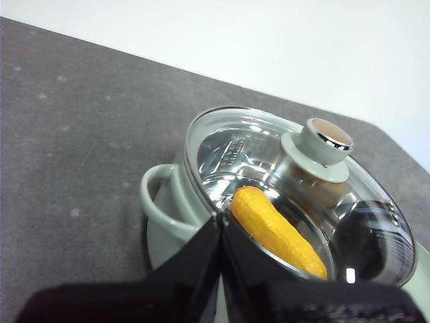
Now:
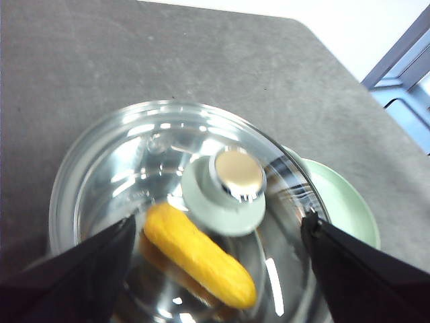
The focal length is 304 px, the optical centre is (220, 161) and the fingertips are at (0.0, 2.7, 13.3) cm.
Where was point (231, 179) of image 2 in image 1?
[325, 133]
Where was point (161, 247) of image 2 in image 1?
[244, 217]
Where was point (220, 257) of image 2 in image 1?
[295, 235]
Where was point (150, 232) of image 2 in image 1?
[239, 202]
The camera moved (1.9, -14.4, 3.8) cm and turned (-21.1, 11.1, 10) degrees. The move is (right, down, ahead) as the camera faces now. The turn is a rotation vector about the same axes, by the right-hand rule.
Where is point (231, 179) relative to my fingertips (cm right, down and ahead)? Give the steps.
Same point in image 1: (325, 133)
Lens distortion: small
Corrected for the turn = (325, 133) rotated by (21.1, -11.1, -10) degrees = (253, 0)
Disparity in y = 0 − 179 = -179 px
Pixels from centre = 0 − 161 = -161 px
Depth = (focal length × move down − pixels from centre × move ahead) ÷ disparity = (304 × (-14.4) − (-161) × 3.8) ÷ (-179) = (-4377.6 − (-611.8)) ÷ (-179) = -3765.8 ÷ (-179) = 21.0 cm
Right of the camera = (x − centre x) × depth ÷ focal length = (231 − 220) × 21.0 ÷ 304 = 0.8 cm
Down from the camera = (y − centre y) × depth ÷ focal length = (179 − 161) × 21.0 ÷ 304 = 1.2 cm
From the fingertips = (right, down, depth) − fingertips = (0.8, 1.2, 21.0) − (0.0, 2.7, 13.3) = (0.8, -1.5, 7.7) cm
Would closing now pinch that exact spot? no
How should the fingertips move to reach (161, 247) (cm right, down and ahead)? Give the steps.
Same point in image 1: (244, 217)
Lens distortion: small
Corrected for the turn = (244, 217) rotated by (21.1, -11.1, -10) degrees = (184, 104)
Disparity in y = 104 − 247 = -143 px
Pixels from centre = 104 − 161 = -57 px
Depth = (focal length × move down − pixels from centre × move ahead) ÷ disparity = (304 × (-14.4) − (-57) × 3.8) ÷ (-143) = (-4377.6 − (-216.6)) ÷ (-143) = -4161 ÷ (-143) = 29.1 cm
Right of the camera = (x − centre x) × depth ÷ focal length = (161 − 220) × 29.1 ÷ 304 = -5.6 cm
Down from the camera = (y − centre y) × depth ÷ focal length = (247 − 161) × 29.1 ÷ 304 = 8.2 cm
From the fingertips = (right, down, depth) − fingertips = (-5.6, 8.2, 29.1) − (0.0, 2.7, 13.3) = (-5.6, 5.5, 15.8) cm
Would closing now pinch that exact spot? no
